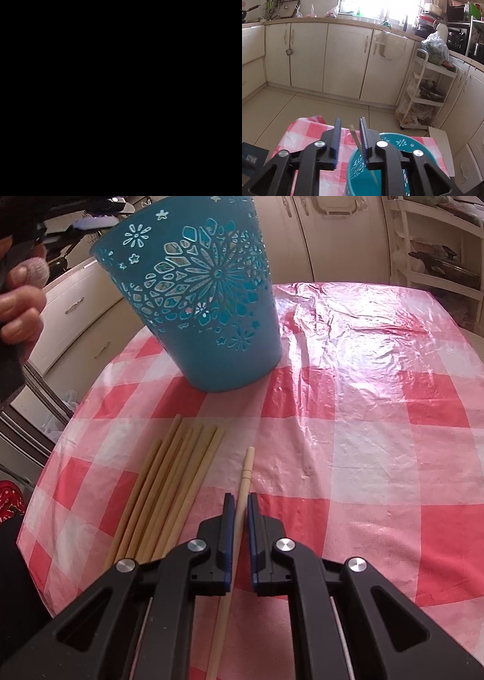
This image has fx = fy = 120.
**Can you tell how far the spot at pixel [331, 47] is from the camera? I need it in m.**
0.919 m.

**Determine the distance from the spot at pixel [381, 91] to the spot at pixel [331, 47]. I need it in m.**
0.607 m.

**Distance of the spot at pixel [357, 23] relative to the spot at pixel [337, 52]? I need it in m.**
0.293 m.

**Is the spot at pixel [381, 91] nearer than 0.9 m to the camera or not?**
No.

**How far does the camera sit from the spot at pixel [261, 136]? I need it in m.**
0.622 m.

